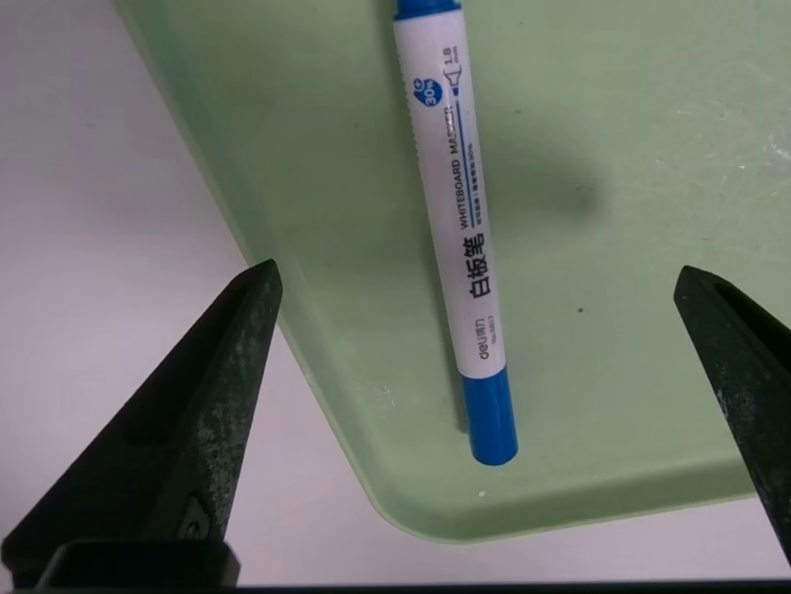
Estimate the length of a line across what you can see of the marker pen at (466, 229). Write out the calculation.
Actual size ≈ 1.5 cm
Edge pixels: (431, 234), (488, 227)
Apparent size = √((488 - 431)² + (234 - 227)²) = 57 px
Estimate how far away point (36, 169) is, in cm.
15.3
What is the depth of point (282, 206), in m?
0.154
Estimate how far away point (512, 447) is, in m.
0.180
